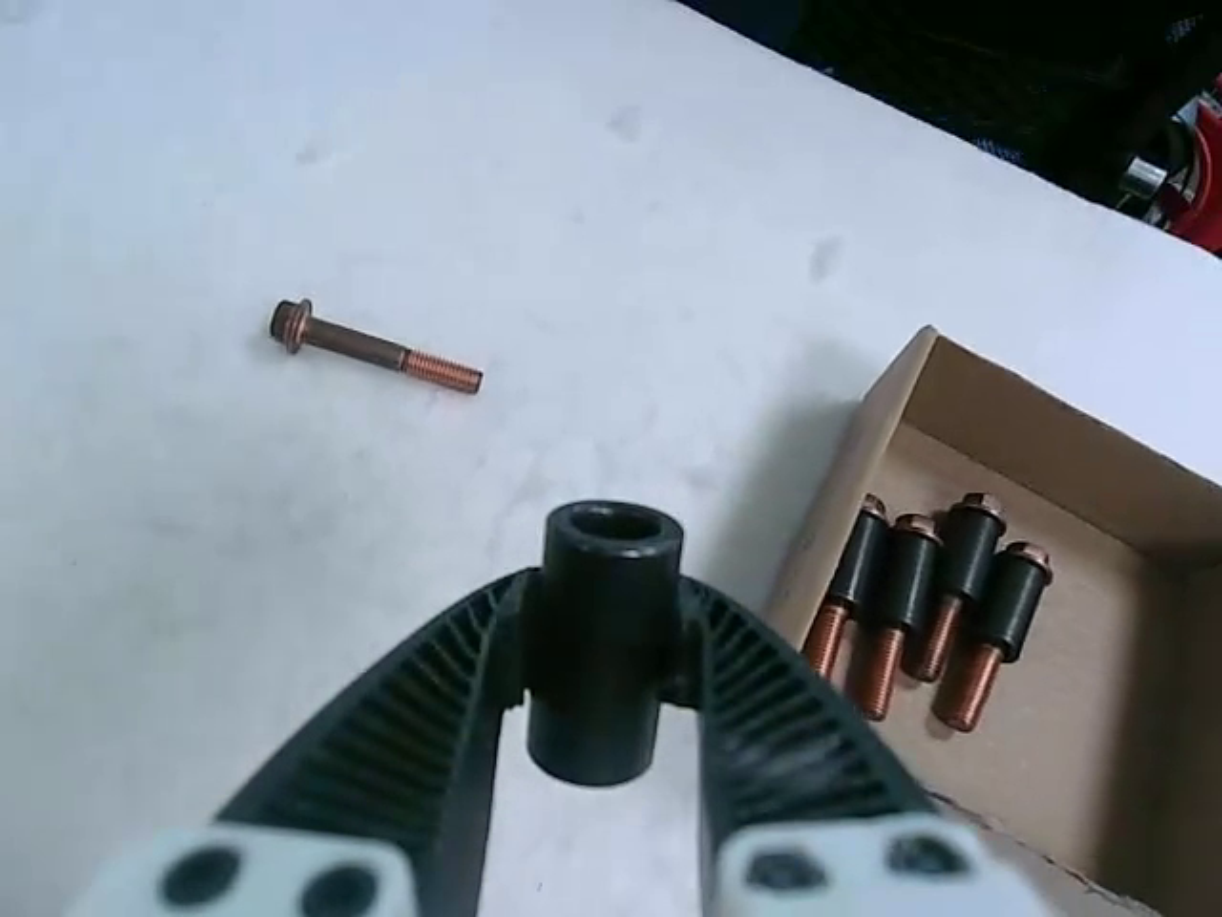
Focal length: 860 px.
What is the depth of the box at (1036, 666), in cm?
29.9
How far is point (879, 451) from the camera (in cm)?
27.8
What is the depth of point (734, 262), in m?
0.37
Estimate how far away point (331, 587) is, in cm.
27.3
